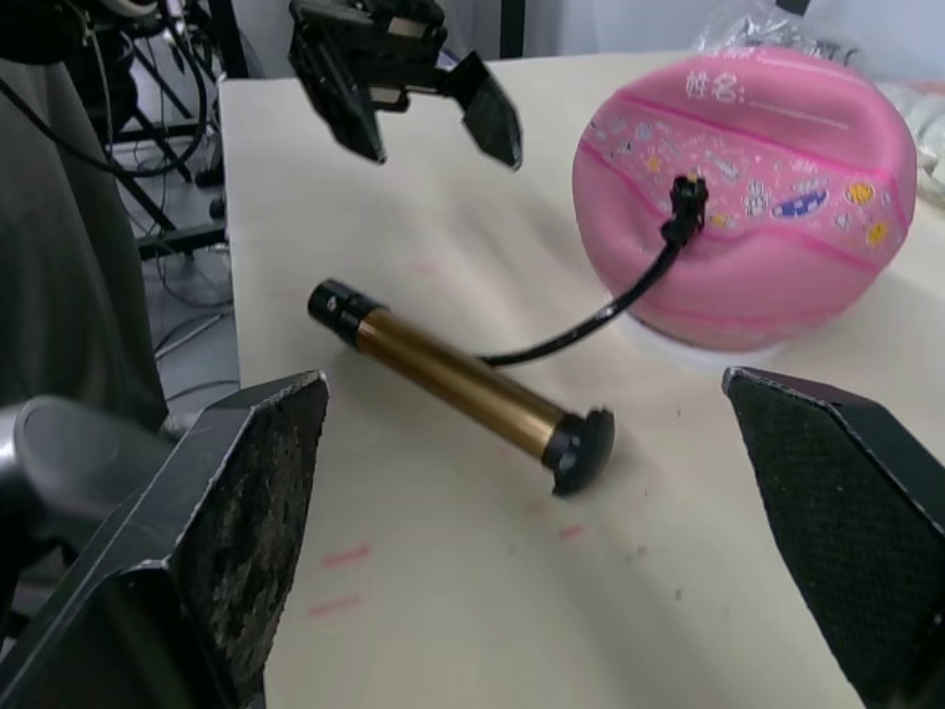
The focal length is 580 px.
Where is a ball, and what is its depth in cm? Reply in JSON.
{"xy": [755, 192], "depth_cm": 28.6}
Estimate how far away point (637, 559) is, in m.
0.241
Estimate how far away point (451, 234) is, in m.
0.447
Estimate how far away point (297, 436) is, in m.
0.085
